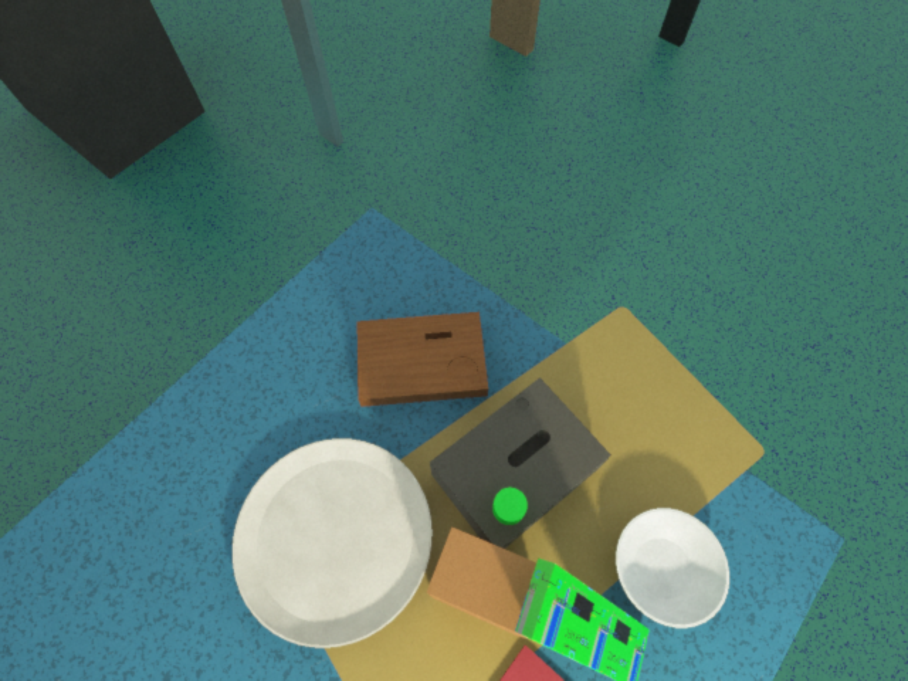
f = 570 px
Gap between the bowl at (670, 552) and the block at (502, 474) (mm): 70
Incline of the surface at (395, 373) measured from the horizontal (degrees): 0
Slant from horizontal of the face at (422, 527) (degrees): 33
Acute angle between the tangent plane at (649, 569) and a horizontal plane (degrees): 0
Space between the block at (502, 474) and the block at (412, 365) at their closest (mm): 39
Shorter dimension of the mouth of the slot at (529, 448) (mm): 18
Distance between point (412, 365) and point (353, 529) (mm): 225
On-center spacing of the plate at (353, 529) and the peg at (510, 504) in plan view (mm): 212
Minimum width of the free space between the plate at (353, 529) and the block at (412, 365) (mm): 52
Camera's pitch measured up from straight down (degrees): 26
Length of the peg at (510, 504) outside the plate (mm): 27
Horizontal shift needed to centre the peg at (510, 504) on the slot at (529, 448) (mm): 76
